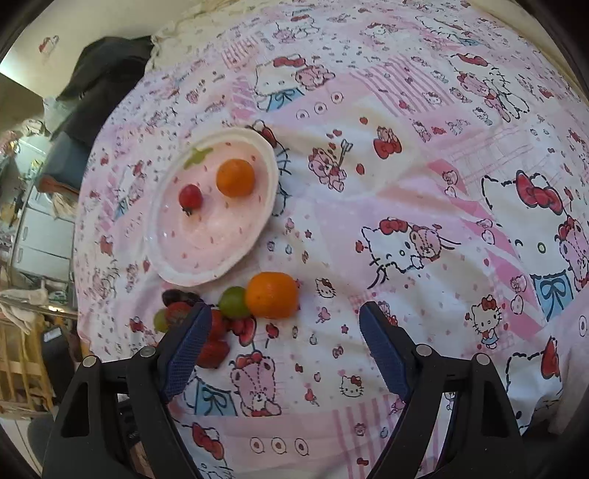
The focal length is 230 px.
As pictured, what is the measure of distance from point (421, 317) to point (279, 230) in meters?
0.14

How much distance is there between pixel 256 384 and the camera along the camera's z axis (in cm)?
16.9

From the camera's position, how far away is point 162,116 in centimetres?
37.3

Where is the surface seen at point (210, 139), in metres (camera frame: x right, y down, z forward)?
(-0.100, -0.142, 0.270)

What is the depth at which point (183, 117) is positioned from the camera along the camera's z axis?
34.0cm

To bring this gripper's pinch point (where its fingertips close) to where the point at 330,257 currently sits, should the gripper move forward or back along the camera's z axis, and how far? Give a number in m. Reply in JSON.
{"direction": "forward", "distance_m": 0.043}

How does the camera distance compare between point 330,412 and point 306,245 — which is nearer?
point 330,412

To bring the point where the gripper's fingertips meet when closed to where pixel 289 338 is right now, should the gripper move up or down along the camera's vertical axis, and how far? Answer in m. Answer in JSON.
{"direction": "down", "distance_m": 0.041}

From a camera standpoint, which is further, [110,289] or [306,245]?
[110,289]

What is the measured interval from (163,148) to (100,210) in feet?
0.61

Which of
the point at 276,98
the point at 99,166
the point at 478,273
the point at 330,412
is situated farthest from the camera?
the point at 99,166

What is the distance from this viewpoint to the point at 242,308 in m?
0.19

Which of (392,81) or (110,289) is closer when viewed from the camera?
(392,81)

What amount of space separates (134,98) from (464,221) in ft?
2.56

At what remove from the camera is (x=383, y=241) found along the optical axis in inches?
6.17

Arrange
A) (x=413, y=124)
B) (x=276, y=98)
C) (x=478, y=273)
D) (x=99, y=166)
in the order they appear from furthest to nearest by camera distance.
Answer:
(x=99, y=166)
(x=276, y=98)
(x=413, y=124)
(x=478, y=273)

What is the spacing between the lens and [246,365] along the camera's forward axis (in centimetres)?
18.1

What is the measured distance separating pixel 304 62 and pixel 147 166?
1.007ft

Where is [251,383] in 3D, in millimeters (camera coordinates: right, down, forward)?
(-29, 121, 171)

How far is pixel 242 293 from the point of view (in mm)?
198

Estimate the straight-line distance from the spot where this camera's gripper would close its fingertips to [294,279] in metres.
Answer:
0.07

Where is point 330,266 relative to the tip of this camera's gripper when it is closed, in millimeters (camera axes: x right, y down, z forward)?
(33, -20, 42)

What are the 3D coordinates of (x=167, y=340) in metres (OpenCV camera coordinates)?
(-0.049, 0.039, 0.079)

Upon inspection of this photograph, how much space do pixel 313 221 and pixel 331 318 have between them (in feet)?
0.26

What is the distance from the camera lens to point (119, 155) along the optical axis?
381 mm

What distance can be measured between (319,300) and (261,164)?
0.505 ft

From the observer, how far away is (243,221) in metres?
0.24
